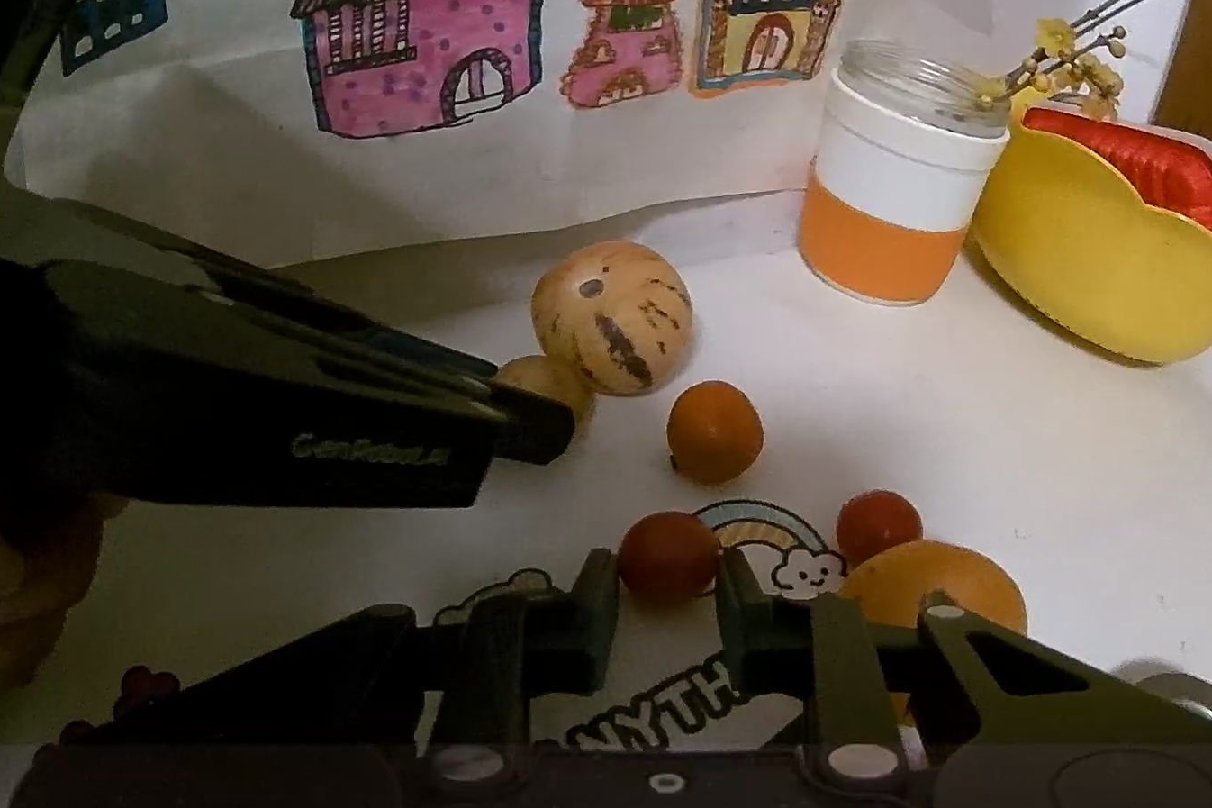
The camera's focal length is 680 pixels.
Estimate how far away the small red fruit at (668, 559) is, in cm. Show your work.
True size ≈ 2.3 cm
Opposite edges: (661, 603), (677, 513)
Size in the image = √((677 − 661)² + (603 − 513)²) = 91 px
Depth = focal length × true size / size in the image = 680 × 2.3 / 91 = 17.2 cm
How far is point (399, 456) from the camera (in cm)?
10.0
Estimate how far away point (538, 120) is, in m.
0.20
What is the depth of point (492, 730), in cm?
6.2
